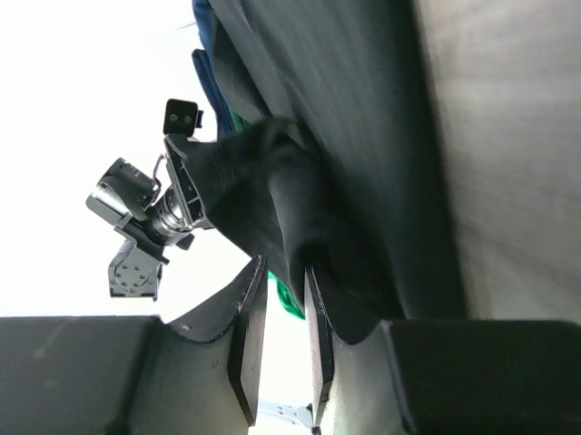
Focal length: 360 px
1. Is point column 147, row 116 or point column 388, row 86 the nearer one?
point column 388, row 86
2. Is the camera more than 40mm away from point column 255, row 305? Return a boolean.
true
3. Find the distance between point column 324, row 204 and the camera. I need it in mm. Number only.
153
4. How far back from the lens is point column 455, row 241 (mm)? Number only.
100
5. Camera-to-point column 331, row 22 range (mm)? Number only.
104
6. From the camera, how far is point column 564, row 99 (mm)? Number only.
49
7. Work out how far point column 388, row 86 is from point column 564, row 99. I need it in mm. Number only.
46
